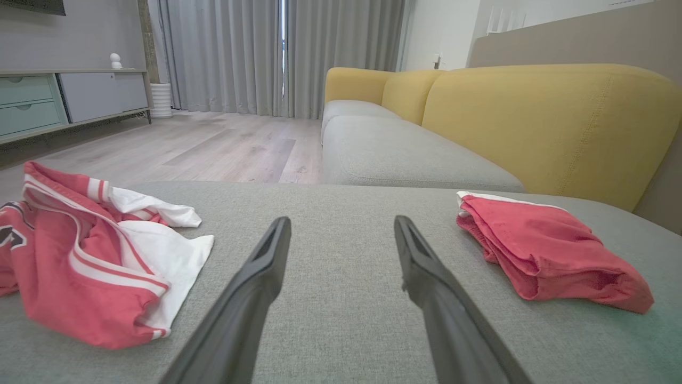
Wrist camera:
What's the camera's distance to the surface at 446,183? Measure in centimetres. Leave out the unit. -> 69.3
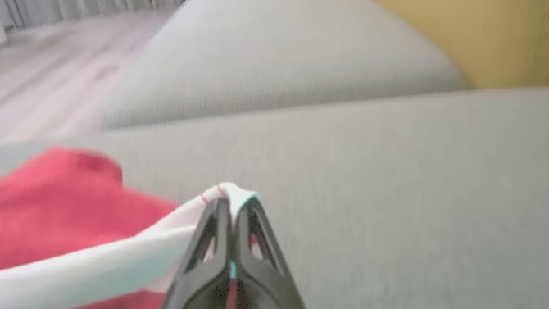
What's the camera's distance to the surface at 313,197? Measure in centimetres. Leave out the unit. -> 26.8
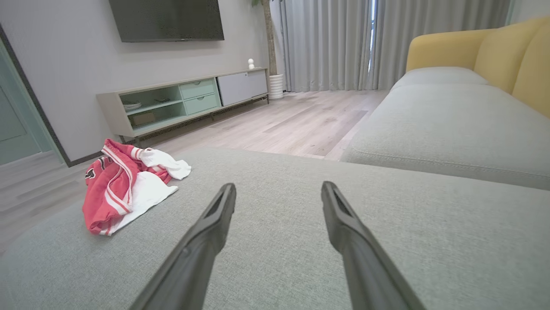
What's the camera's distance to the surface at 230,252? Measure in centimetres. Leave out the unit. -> 24.1
